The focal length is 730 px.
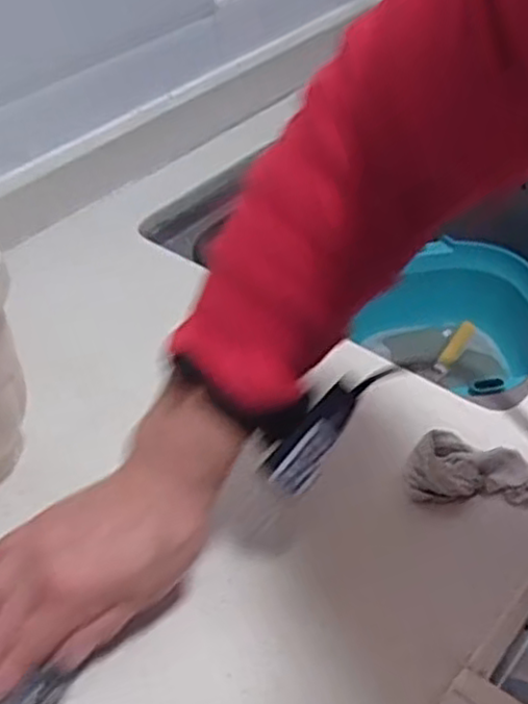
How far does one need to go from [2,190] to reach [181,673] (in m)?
0.460

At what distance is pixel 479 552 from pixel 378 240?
211 mm

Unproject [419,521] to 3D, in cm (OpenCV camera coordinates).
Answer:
(10.1, 11.1, 45.8)

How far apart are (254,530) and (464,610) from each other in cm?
15.5

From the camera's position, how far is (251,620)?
410 millimetres

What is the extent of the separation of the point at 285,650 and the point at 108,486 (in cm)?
13.5

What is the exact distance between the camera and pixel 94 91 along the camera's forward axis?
75.4cm

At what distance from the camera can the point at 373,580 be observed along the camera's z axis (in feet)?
1.410

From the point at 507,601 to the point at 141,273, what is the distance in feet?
1.687

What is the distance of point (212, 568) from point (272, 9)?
678 mm

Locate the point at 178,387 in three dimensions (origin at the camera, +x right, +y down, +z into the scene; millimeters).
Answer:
(-42, 21, 376)

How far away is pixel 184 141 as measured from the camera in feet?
2.681

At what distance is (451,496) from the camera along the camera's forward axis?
0.461m

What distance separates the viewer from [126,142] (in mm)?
765

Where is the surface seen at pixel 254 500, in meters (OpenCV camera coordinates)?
(-0.006, 0.104, 0.493)

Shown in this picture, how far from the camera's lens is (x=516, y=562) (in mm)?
427

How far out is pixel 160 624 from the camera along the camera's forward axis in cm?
40.7

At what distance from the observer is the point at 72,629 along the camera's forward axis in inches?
14.49
